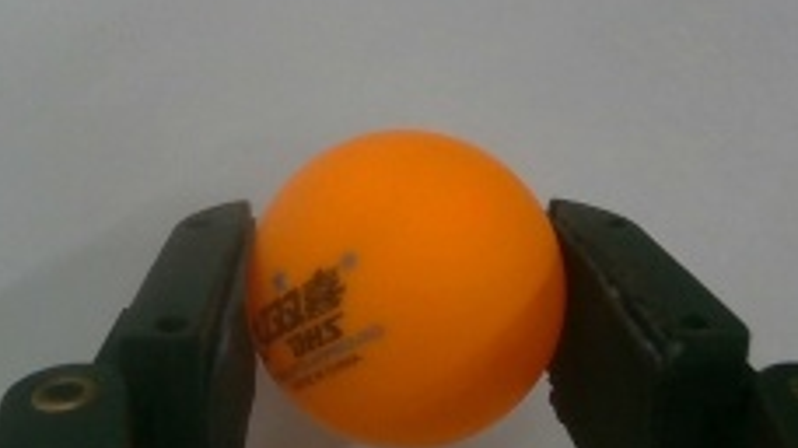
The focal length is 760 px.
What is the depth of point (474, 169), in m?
0.075
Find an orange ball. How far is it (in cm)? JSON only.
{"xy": [404, 267], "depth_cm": 6.7}
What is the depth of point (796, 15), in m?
0.208
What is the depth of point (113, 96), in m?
0.149
